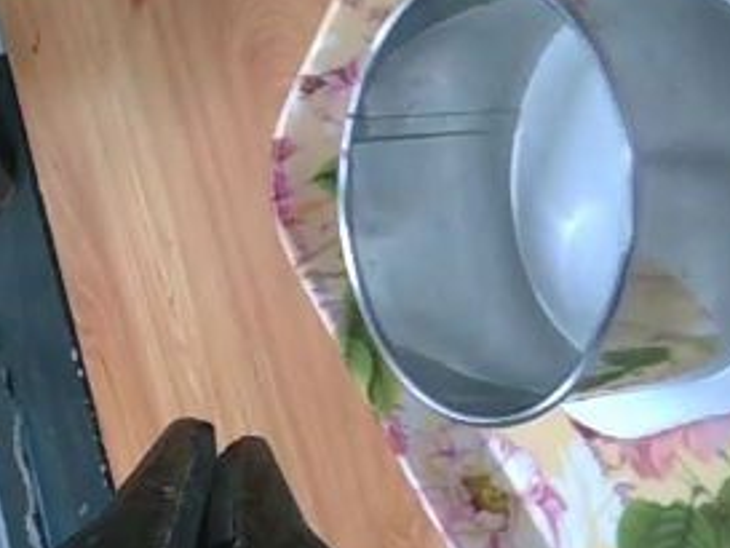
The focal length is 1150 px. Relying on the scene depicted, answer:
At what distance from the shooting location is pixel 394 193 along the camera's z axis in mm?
209

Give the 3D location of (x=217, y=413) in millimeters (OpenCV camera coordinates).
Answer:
(-45, 42, 339)

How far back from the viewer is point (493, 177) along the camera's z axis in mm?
222

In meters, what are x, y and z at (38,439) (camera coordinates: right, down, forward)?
(-0.136, 0.069, 0.465)

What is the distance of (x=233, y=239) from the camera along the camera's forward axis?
0.33 meters

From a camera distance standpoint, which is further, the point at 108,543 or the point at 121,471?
the point at 121,471

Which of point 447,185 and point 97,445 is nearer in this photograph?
point 447,185

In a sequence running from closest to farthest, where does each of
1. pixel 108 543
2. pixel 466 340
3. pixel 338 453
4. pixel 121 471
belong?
pixel 108 543
pixel 466 340
pixel 338 453
pixel 121 471

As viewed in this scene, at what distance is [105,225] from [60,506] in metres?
0.13

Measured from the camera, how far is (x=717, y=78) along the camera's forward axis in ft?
0.53

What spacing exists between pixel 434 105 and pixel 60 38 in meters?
0.26

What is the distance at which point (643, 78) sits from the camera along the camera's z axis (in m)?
0.15

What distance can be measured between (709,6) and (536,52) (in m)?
0.04

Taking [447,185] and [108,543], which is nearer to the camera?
[108,543]

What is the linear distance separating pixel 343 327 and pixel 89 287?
0.18 m

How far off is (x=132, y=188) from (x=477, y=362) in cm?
20.4

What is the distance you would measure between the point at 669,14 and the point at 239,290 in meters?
0.18

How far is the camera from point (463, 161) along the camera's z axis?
0.710 ft

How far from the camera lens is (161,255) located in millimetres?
363

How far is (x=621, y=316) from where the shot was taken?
0.15 meters

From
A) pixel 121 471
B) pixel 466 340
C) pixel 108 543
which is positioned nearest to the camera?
pixel 108 543

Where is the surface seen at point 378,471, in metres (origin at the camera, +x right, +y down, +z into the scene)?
(0.002, 0.048, 0.276)

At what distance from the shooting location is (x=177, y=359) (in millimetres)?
359
